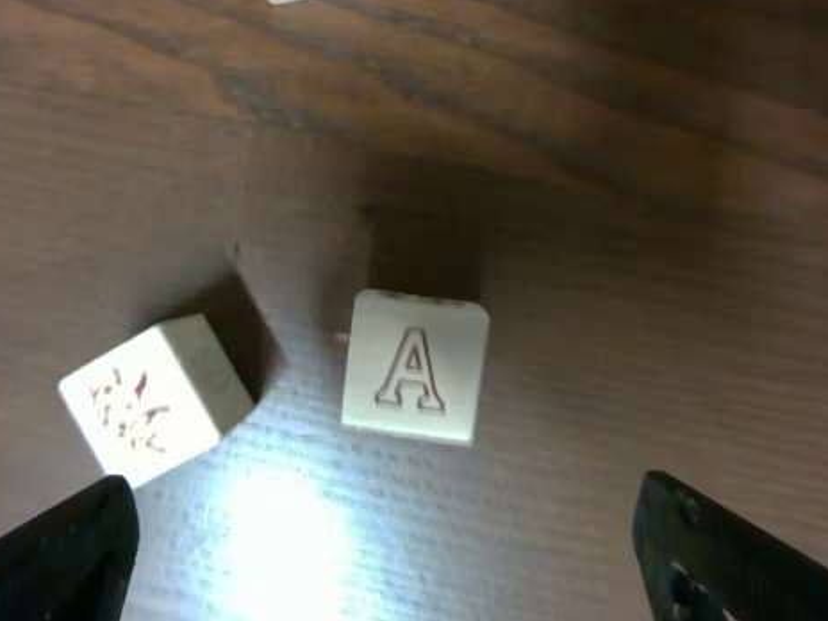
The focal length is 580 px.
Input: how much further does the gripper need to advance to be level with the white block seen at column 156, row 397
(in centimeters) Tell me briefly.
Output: Still 4.0 cm.
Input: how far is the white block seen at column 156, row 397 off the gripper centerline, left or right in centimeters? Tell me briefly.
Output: About 5.0 cm left.
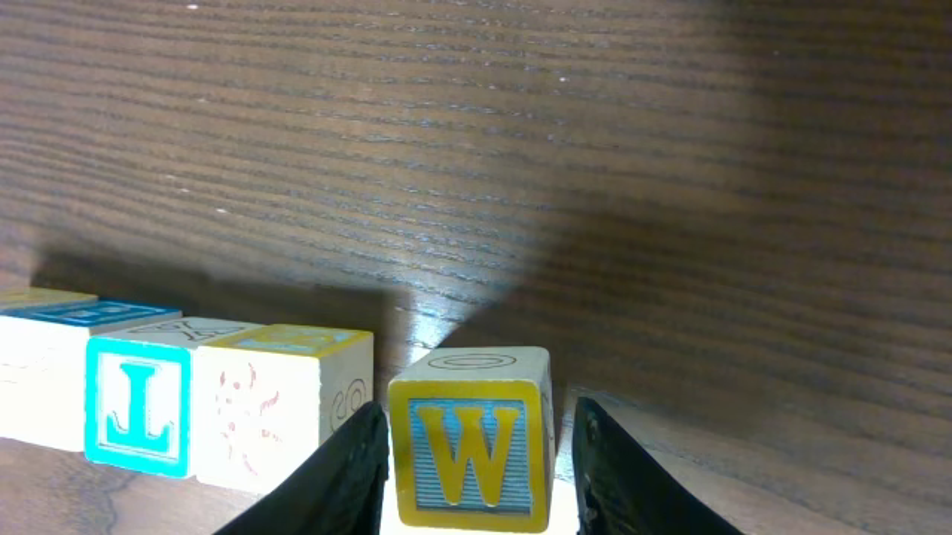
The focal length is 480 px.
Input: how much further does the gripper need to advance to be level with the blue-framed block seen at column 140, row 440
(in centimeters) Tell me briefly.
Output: Still 0.9 cm.
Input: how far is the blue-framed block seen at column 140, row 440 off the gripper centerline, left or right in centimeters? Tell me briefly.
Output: About 7.4 cm left.
